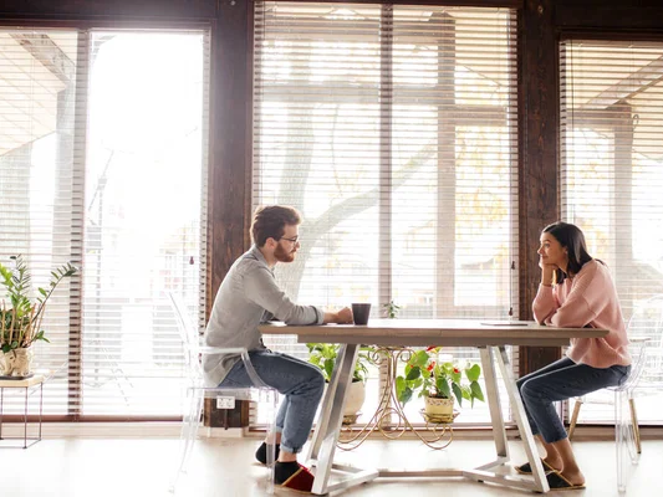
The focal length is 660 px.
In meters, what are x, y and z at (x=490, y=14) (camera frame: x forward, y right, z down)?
(4.18, 1.01, -1.49)

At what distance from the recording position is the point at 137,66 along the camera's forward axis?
4.10 meters

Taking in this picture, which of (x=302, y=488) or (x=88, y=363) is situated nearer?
(x=302, y=488)

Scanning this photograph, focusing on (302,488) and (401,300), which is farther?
(401,300)

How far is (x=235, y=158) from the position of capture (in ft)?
13.2

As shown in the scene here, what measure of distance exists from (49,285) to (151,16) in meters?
1.76

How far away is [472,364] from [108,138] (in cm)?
262

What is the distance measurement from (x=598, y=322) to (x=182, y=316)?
1.82 meters

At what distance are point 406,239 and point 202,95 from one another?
5.10 ft

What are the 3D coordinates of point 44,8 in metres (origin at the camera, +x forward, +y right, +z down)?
(4.07, -1.78, -1.49)

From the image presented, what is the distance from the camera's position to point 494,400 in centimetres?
314

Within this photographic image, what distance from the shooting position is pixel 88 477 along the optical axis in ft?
9.91

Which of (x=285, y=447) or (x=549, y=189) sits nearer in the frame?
(x=285, y=447)

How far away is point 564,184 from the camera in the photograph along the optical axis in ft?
13.6

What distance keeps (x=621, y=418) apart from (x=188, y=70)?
10.2 ft

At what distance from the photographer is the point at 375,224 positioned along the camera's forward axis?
13.4ft

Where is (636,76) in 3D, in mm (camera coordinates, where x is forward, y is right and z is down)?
(4232, 1954, -1105)

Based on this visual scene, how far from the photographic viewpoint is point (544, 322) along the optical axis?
303cm

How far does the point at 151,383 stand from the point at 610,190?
3.09 metres

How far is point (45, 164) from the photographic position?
403cm

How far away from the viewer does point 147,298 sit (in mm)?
4010
